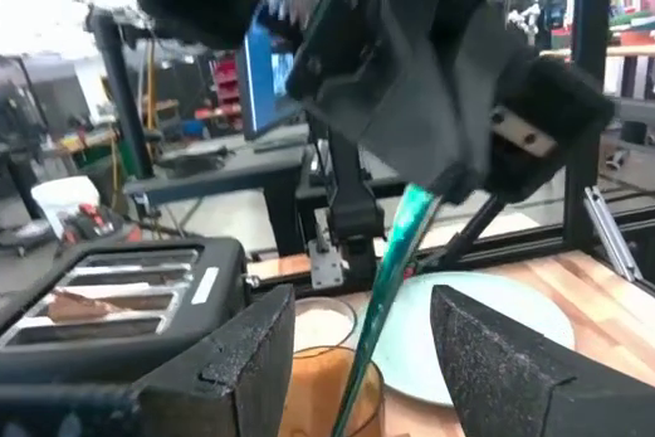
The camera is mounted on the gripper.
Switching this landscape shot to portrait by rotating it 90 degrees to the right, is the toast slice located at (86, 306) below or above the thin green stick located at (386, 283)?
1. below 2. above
2.
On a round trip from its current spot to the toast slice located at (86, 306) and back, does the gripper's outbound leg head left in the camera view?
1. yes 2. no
1.
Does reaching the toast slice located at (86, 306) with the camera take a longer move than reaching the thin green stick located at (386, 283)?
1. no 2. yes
2.
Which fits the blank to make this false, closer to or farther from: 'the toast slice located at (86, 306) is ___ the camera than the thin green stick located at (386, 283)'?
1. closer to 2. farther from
1.
